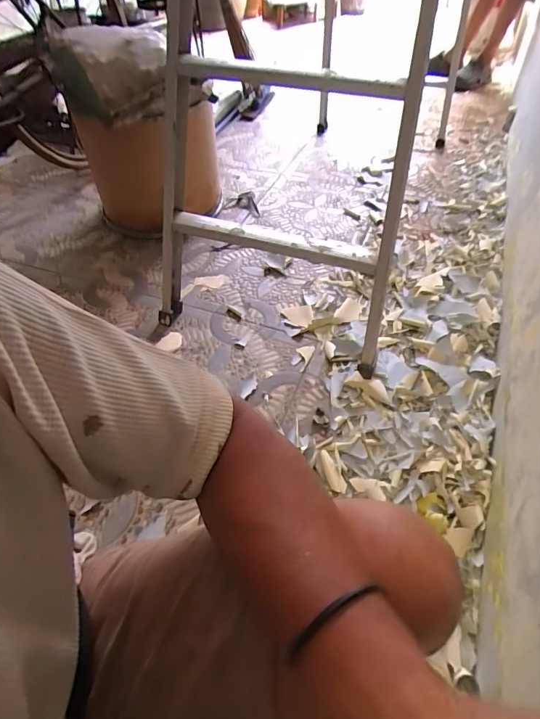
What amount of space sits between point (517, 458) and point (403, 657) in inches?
22.13

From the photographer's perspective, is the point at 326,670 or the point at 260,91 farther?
the point at 260,91

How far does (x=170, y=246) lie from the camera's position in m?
1.01

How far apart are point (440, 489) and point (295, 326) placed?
1.657 ft

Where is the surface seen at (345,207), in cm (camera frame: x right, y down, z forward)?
(26.1, -52.4, 145.5)

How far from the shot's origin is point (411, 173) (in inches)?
60.95

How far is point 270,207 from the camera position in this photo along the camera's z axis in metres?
1.45

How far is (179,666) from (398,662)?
0.20 meters

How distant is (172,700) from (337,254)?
29.10 inches

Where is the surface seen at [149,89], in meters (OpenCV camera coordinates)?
(-0.281, -0.632, 0.991)

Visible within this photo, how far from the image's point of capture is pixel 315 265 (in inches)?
48.00

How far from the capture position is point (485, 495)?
0.75 metres

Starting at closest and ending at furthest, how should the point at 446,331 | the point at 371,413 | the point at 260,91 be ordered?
the point at 371,413 < the point at 446,331 < the point at 260,91

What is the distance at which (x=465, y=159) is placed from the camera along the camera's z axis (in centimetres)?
164.5

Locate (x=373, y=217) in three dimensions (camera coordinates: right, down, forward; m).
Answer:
(0.336, -0.463, 1.376)

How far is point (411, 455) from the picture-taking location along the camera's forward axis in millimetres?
824

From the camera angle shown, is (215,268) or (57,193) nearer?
(215,268)

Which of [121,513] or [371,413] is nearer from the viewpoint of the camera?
[121,513]

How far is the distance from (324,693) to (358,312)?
3.079 feet

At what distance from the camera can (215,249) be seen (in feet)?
4.25

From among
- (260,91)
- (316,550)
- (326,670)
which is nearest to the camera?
(326,670)

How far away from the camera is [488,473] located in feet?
2.54

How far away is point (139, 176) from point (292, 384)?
756 millimetres
